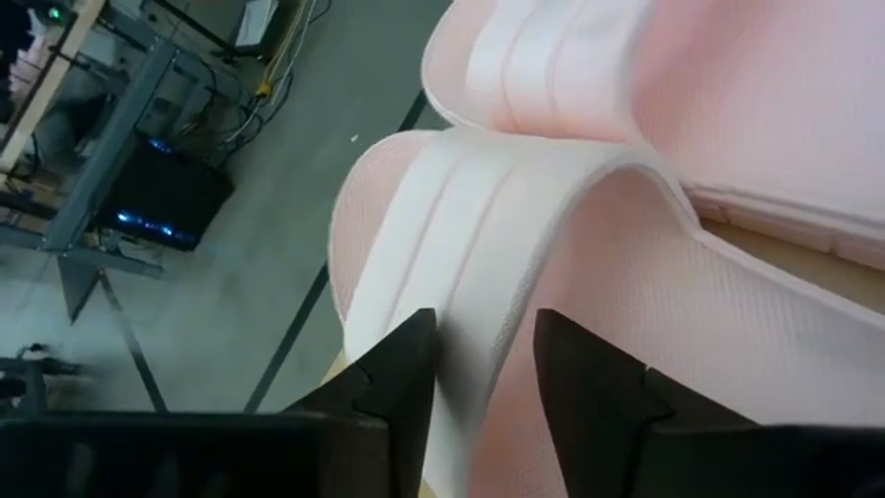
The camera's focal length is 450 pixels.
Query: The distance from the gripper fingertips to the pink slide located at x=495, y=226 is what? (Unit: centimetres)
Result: about 2.7 centimetres
